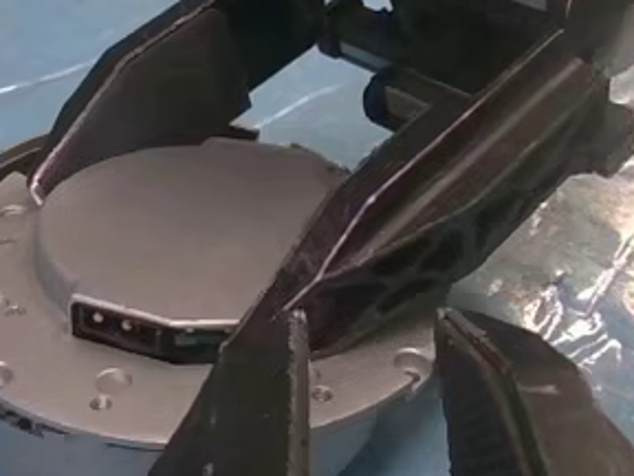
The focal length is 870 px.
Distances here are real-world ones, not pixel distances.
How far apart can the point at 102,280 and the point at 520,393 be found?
7.6 centimetres

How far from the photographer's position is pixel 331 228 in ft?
0.408

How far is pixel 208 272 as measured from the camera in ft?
0.441

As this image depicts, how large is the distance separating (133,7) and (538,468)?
267 mm

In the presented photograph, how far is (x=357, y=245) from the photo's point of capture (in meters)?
0.123

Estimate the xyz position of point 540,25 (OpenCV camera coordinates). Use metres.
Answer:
(0.037, -0.035, 0.147)

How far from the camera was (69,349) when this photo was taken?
13.0 cm

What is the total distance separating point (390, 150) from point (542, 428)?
2.55 inches

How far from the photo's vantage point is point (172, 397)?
0.408 feet

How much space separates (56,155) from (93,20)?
15.0cm

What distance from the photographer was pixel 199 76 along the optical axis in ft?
0.563

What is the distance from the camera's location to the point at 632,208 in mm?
255

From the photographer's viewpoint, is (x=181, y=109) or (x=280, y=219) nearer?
(x=280, y=219)

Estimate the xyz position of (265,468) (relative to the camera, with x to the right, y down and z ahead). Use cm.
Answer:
(-0.4, 1.8, 6.9)

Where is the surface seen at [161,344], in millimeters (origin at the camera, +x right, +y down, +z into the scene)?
(-23, 16, 127)

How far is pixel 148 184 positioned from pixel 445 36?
6.4cm

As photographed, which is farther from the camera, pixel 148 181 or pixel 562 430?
pixel 148 181

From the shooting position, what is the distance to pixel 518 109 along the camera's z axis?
139 mm

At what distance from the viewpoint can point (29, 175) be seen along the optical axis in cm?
15.7

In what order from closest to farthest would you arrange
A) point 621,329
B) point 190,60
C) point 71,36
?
point 190,60 → point 621,329 → point 71,36

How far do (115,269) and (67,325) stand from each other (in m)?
0.011

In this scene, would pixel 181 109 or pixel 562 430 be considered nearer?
pixel 562 430

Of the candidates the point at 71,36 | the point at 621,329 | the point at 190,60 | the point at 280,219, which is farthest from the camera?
the point at 71,36
